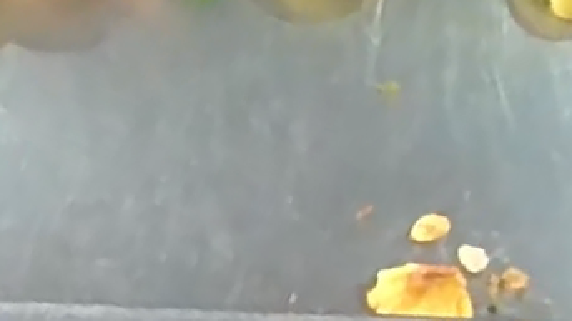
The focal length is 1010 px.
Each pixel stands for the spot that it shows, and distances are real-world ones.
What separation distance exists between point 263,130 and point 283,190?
0.102 ft

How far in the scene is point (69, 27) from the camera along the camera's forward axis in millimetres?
474

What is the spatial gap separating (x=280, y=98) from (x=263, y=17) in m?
0.047

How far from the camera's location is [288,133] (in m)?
0.436

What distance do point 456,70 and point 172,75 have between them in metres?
0.127

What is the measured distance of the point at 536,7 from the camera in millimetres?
472

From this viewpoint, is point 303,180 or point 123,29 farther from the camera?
point 123,29

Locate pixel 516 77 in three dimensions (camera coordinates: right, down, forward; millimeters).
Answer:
(103, -37, 456)

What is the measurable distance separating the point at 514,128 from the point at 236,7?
139 millimetres

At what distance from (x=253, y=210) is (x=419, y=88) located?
0.095 meters

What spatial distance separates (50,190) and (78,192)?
1.3 centimetres

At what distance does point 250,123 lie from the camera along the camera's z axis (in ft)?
1.440

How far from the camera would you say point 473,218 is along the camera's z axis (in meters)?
0.415

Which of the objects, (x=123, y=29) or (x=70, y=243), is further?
(x=123, y=29)

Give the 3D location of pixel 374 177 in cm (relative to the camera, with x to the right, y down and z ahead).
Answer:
(3.7, 0.7, 42.2)

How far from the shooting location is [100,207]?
416 mm

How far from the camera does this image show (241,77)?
45.3 centimetres

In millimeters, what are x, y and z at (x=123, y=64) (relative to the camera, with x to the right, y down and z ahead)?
(-74, -44, 458)

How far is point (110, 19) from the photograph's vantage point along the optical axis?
1.560 ft

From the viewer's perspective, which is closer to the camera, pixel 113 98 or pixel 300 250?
pixel 300 250

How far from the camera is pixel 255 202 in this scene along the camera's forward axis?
41.9 centimetres
